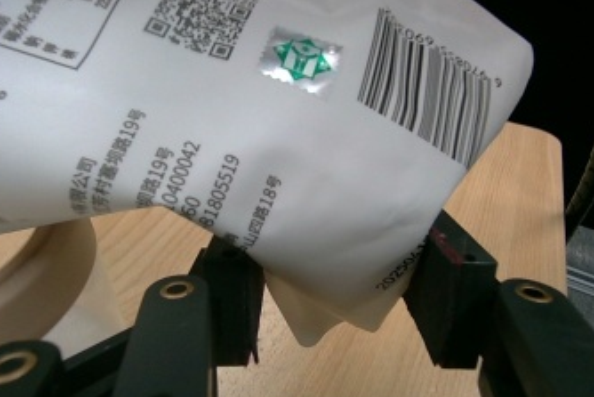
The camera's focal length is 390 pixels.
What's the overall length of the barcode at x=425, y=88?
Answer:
approx. 1.1 inches
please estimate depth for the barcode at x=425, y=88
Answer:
approx. 3.1 inches
